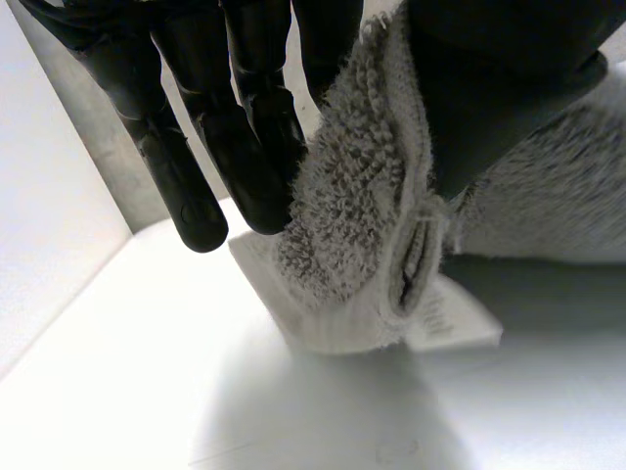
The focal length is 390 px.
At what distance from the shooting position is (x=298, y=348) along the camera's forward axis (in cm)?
23.4

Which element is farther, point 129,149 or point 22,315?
point 129,149

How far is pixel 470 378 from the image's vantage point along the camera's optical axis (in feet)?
0.57

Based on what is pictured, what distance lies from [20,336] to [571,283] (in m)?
0.46

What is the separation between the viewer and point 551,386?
0.16m

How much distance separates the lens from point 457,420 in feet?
0.51

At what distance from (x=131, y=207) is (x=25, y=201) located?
0.23m

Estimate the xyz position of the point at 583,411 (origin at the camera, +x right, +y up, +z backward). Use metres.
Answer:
(0.102, -0.066, -0.144)

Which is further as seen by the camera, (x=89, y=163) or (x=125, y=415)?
(x=89, y=163)

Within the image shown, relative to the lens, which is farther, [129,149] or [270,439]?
[129,149]

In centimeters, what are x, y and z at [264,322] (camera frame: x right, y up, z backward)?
(-3.5, -6.0, -27.4)

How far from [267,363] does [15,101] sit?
1.631 ft

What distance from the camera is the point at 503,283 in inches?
8.89

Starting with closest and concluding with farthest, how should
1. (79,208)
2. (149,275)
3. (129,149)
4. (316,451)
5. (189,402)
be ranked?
(316,451) → (189,402) → (149,275) → (79,208) → (129,149)

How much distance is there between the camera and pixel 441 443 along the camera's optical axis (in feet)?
0.49

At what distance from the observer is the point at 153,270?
46.2 cm

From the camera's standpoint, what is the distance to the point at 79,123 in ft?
2.01

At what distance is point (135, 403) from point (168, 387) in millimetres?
21

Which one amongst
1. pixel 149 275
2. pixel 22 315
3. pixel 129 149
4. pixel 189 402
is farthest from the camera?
pixel 129 149

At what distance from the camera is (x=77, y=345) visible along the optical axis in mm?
340

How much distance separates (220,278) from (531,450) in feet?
0.96

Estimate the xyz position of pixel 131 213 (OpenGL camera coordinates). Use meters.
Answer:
(-0.321, 0.043, -0.672)

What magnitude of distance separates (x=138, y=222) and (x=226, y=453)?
584 mm
